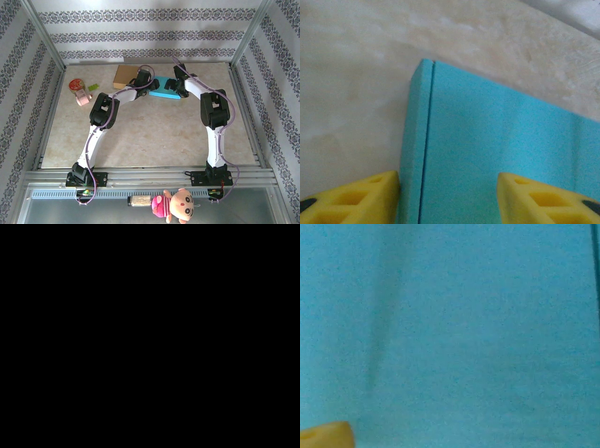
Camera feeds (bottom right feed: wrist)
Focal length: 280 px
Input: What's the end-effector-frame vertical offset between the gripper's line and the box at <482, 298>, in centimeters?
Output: 3.6 up
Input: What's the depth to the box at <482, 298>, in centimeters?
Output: 10.8
